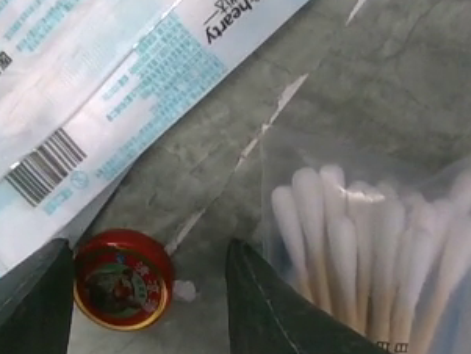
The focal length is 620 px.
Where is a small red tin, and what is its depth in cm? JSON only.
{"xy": [122, 279], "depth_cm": 14.8}
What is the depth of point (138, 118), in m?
0.132
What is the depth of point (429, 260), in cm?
13.7
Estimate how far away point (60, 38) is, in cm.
12.9
